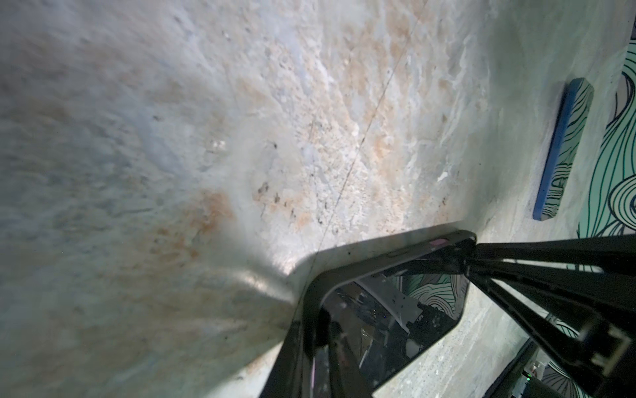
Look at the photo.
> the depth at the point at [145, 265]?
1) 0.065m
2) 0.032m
1)
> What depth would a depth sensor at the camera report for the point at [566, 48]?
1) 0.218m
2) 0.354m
1)
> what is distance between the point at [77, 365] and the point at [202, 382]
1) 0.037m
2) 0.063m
1)
